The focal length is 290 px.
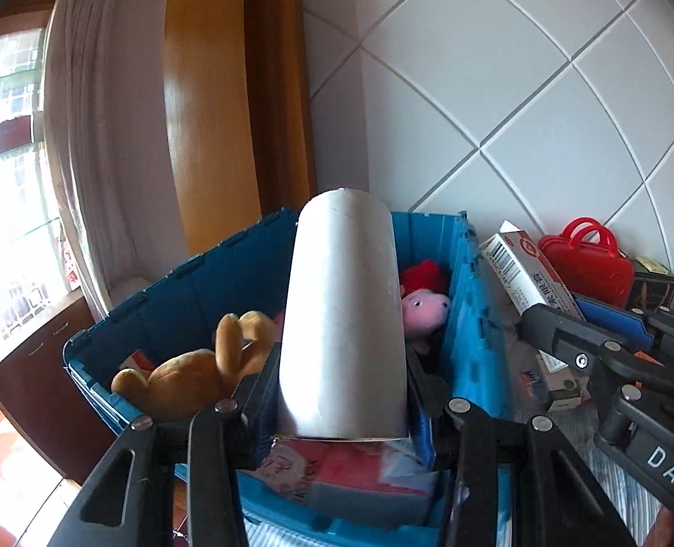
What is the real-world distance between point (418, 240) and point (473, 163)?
0.912 feet

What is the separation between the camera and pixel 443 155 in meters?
0.657

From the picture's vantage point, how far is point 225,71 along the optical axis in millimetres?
547

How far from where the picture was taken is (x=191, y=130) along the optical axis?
638 mm

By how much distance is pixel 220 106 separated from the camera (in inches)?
23.31

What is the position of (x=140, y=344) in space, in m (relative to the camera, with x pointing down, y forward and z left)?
(0.089, 0.297, 0.247)

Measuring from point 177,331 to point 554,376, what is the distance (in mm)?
677

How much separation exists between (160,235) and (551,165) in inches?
53.00

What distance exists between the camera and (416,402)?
3.40 inches

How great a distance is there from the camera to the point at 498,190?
0.650 m

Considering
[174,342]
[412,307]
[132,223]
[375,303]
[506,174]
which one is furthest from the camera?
[132,223]

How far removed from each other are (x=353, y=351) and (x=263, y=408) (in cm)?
3.4

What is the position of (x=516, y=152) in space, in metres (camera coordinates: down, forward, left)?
(-0.309, 0.591, -0.457)

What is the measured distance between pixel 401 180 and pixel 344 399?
71.5 cm

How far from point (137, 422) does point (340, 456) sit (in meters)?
0.188

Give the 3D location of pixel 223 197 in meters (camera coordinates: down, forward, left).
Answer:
(-0.197, 0.699, 0.296)

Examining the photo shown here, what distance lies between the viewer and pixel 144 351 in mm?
302

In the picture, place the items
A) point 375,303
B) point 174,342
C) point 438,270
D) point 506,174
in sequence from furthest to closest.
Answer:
point 506,174, point 438,270, point 174,342, point 375,303

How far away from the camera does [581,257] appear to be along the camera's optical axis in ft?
1.645

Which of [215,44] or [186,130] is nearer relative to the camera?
[215,44]

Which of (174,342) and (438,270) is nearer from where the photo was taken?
(174,342)

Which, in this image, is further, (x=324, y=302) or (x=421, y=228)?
(x=421, y=228)

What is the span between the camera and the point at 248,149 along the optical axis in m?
0.627
